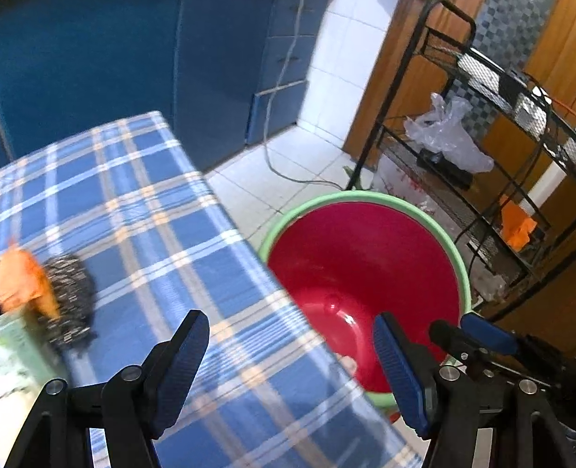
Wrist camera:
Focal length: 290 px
Question: Work out how far the point near [71, 298] is from the camera's viewpoint. I need it in cm.
Answer: 14.6 centimetres

Question: Which sits closer to the camera, the orange cloth near [518, 223] or the blue plaid table near [136, 209], in this frame?
Answer: The blue plaid table

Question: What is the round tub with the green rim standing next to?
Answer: It is next to the table with the blue checked covering.

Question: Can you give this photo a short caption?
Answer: A robot's gripper reaches over a room with a blue checked table, a green-rimmed tub and a black rack.

Question: Tell me how far it is between the spot at pixel [240, 59] and the point near [71, 298]. I need it in cm.
Answer: 91.6 centimetres

Question: I want to know how far the spot at pixel [240, 59] is from the camera. I need it in cm.
Answer: 82.1 centimetres

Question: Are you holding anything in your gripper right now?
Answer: No, the black gripper fingers are apart with nothing visible between them.

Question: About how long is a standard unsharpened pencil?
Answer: A standard unsharpened pencil is about 19 centimetres long.

